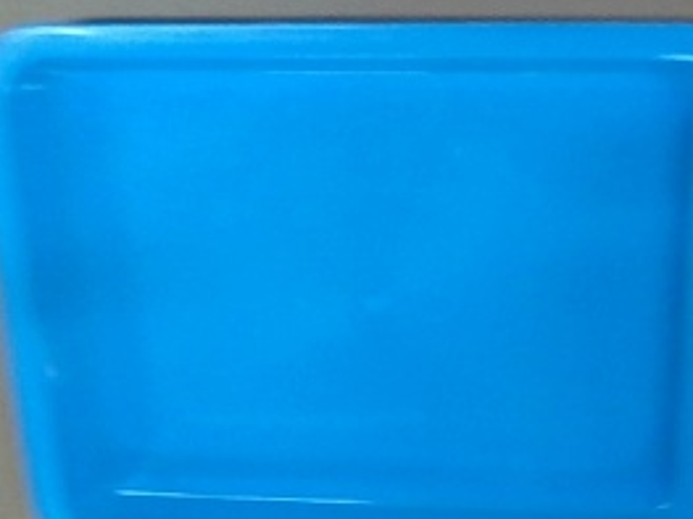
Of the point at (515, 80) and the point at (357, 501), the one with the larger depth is the point at (357, 501).
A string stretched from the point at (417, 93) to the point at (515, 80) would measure 4.3 cm.
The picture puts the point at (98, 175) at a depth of 47.8 cm.
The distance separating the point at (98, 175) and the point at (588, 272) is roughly 22.7 cm.
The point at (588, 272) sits 45.6 cm from the camera.
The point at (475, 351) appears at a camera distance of 47.9 cm.
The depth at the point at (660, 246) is 44.6 cm.
